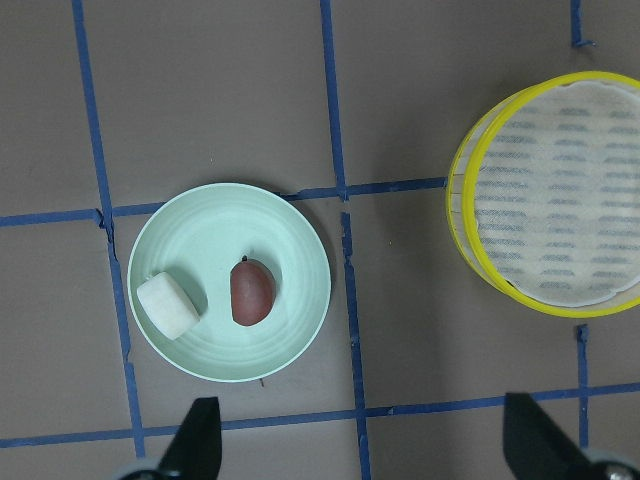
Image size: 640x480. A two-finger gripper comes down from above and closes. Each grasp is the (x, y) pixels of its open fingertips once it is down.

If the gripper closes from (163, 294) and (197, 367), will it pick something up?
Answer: No

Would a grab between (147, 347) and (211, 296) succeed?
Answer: Yes

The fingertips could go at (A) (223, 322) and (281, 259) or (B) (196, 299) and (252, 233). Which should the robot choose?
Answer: A

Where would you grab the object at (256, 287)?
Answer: [[224, 287], [285, 287]]

